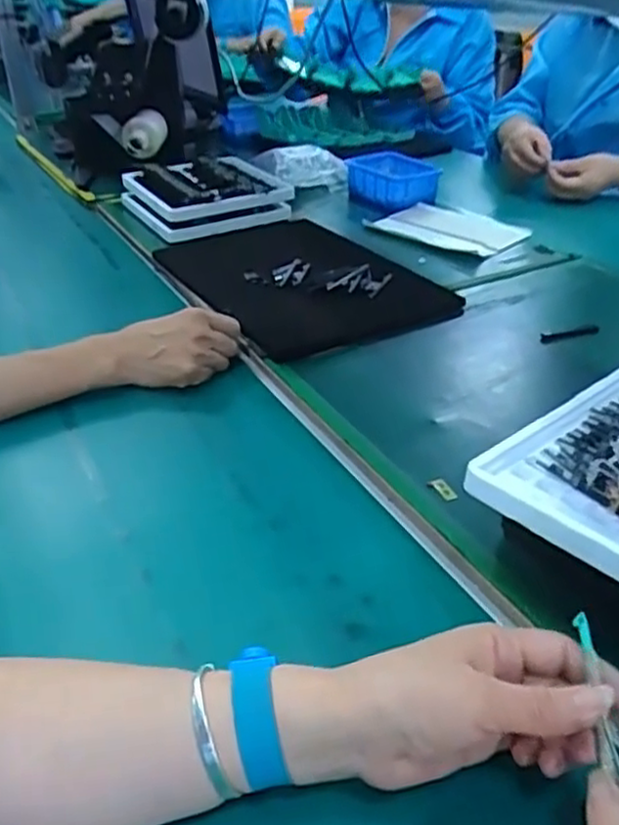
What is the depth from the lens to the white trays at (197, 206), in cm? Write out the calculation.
Edge pixels: (127, 209), (291, 185)
Actual size across the view ≈ 26.2 cm
Size in the image = √((291 − 127)² + (209 − 185)²) = 166 px
Focal length ≈ 700 px
Distance = focal length × actual size ÷ size in the image = 700 × 26.2 ÷ 166 = 110.5 cm
